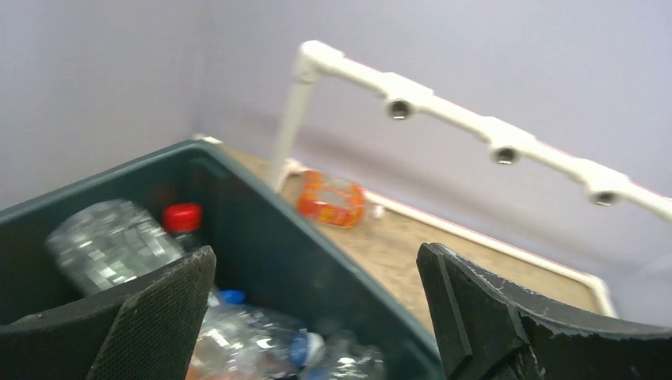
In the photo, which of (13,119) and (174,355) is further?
(13,119)

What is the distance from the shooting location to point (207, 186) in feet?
1.10

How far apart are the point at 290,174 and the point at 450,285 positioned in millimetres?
701

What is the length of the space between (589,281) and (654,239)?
0.18m

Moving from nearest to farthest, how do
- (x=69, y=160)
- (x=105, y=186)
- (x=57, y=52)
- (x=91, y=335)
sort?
1. (x=91, y=335)
2. (x=105, y=186)
3. (x=57, y=52)
4. (x=69, y=160)

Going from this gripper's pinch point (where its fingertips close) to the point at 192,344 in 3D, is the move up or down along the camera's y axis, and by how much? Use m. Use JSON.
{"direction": "down", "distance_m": 0.030}

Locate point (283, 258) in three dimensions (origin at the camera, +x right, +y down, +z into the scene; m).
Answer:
(-0.054, 0.064, 0.326)

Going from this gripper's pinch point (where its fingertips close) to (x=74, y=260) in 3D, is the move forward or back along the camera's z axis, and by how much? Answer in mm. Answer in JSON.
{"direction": "forward", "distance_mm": 80}

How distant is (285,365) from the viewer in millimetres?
320

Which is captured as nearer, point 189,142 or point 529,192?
point 189,142

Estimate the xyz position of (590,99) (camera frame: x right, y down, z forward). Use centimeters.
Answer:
(44.9, -16.5, 60.6)

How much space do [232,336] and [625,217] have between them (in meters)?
0.89

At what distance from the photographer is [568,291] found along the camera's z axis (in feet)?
2.85

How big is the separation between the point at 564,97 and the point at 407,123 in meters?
0.28

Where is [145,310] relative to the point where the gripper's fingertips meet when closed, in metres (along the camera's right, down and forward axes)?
(-0.044, 0.007, -0.060)

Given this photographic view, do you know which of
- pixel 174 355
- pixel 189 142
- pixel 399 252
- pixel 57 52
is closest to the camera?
pixel 174 355

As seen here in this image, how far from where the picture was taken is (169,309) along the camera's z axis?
102 millimetres

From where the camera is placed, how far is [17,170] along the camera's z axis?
36.4cm

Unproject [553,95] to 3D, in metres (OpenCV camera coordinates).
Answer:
(0.386, -0.174, 0.613)

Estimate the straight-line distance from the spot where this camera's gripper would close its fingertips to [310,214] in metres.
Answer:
0.58

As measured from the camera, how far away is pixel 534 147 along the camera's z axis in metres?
0.45

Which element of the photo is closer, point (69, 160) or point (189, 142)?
point (189, 142)

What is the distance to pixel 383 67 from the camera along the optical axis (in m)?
0.63

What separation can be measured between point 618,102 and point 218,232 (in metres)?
0.70

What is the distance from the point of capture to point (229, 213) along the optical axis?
0.34 meters

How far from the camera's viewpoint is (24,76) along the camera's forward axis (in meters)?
0.33

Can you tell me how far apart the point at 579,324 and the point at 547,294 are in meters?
0.94
